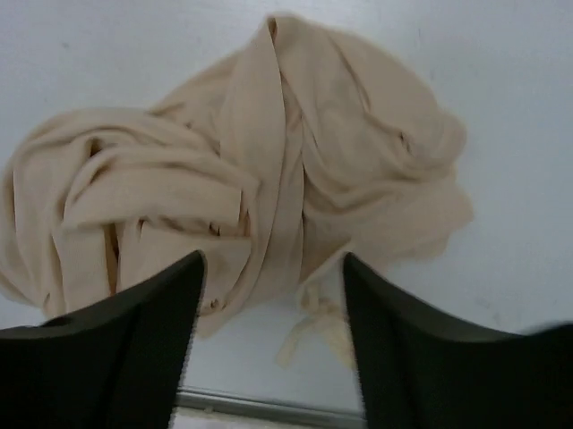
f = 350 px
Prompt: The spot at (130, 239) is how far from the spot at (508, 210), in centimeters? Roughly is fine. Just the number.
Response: 27

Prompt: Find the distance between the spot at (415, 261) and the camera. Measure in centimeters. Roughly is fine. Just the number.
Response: 28

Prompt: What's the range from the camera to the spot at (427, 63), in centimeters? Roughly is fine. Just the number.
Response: 23

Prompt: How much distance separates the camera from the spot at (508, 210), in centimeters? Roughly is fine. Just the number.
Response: 26

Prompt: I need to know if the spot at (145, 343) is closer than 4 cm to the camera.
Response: No

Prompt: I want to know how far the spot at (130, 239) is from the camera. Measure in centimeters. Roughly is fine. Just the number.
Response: 22

